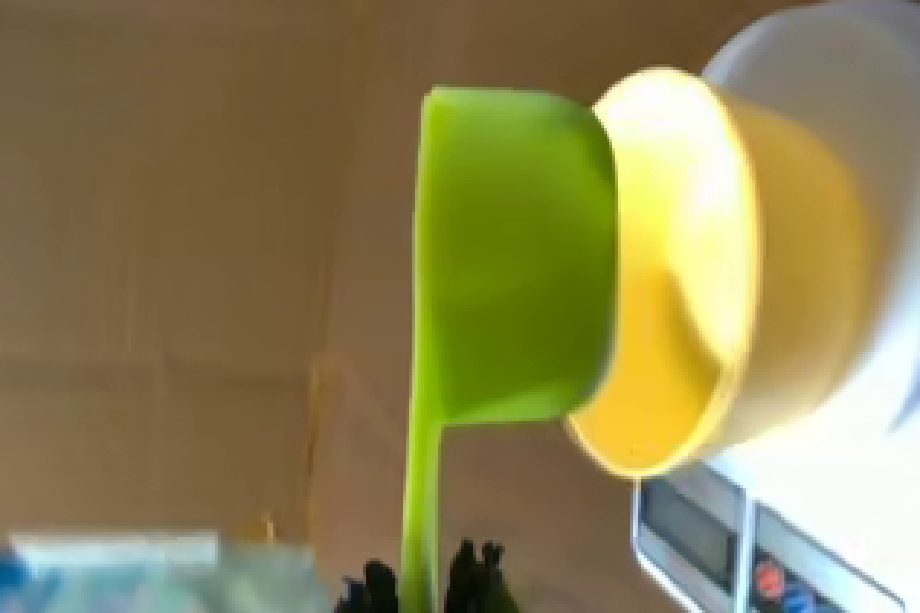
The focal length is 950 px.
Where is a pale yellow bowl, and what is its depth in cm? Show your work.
Pixel: (741, 213)
Edge pixels: (710, 453), (740, 99)
Size in the image = sqrt((740 - 710)^2 + (453 - 99)^2) = 355 px
Physical size: about 9.1 cm
Depth = focal length * physical size / size in the image = 950 * 9.1 / 355 = 24.4 cm
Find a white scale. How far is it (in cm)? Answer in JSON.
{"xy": [831, 521], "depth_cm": 27.8}
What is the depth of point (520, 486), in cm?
54.3
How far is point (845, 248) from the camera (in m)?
0.241
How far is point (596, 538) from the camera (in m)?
0.454
